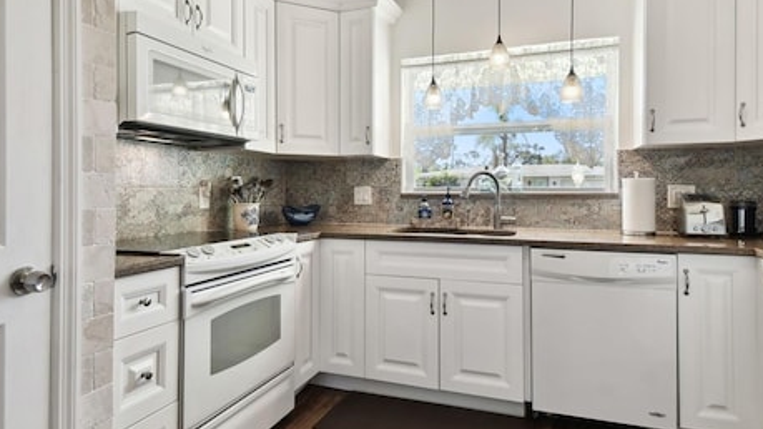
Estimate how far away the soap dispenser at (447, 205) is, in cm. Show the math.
Edge pixels: (449, 187), (445, 219)
Physical size: about 21.5 cm
Size in pixels = sqrt((449 - 445)^2 + (219 - 187)^2) = 32 px
Focal length: about 450 px
Depth = focal length * physical size / size in pixels = 450 * 21.5 / 32 = 302.3 cm
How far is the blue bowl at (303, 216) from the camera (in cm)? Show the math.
Edge pixels: (281, 212), (320, 210)
Physical size: about 25.6 cm
Size in pixels = sqrt((320 - 281)^2 + (212 - 210)^2) = 39 px
Depth = focal length * physical size / size in pixels = 450 * 25.6 / 39 = 295.4 cm
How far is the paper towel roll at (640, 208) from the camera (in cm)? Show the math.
Edge pixels: (638, 176), (637, 235)
Physical size: about 32.2 cm
Size in pixels = sqrt((638 - 637)^2 + (235 - 176)^2) = 59 px
Depth = focal length * physical size / size in pixels = 450 * 32.2 / 59 = 245.6 cm
